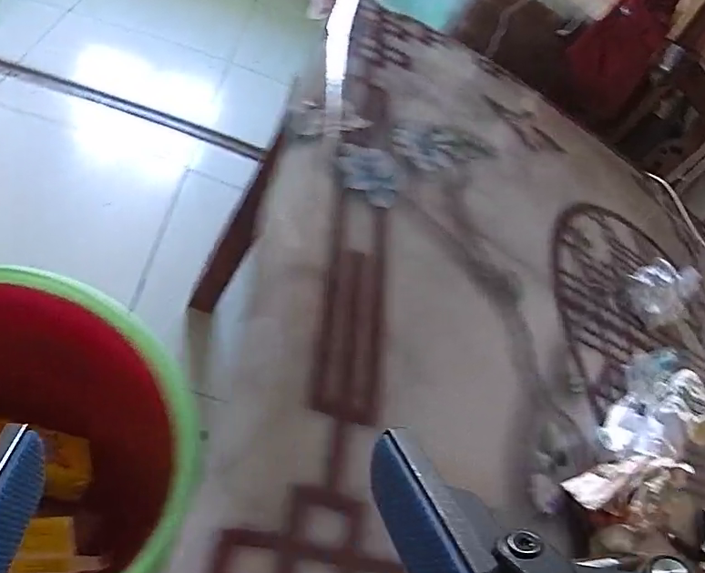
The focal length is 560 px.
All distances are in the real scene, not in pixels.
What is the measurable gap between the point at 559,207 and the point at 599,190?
14.7 centimetres

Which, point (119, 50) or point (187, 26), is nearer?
point (119, 50)

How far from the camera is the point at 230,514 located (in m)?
0.25

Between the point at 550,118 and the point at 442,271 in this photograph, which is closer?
the point at 442,271

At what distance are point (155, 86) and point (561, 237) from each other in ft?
4.51

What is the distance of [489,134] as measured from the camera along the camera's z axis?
0.60 meters

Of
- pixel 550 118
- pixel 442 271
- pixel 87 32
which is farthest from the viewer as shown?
pixel 87 32

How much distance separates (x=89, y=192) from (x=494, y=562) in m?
1.31

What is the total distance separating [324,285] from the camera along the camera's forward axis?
0.35 metres

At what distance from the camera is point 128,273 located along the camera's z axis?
113.4cm

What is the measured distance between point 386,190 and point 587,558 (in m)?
0.32

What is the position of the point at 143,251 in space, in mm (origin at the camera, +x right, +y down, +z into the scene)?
(-464, -78, 1185)

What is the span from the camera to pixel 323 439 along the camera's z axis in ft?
0.94

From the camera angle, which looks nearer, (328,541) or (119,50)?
(328,541)

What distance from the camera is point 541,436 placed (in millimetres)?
377

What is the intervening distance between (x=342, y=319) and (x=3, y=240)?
3.286ft

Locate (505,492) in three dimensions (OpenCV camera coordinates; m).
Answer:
(0.103, 0.127, 0.332)

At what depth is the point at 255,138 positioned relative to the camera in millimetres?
1594

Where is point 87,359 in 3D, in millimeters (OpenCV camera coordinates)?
(-194, 55, 379)

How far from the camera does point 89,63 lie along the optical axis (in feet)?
4.77

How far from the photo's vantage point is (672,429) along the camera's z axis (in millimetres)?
383

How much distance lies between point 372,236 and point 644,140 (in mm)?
1110

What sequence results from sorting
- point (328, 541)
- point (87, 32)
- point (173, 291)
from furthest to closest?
point (87, 32)
point (173, 291)
point (328, 541)
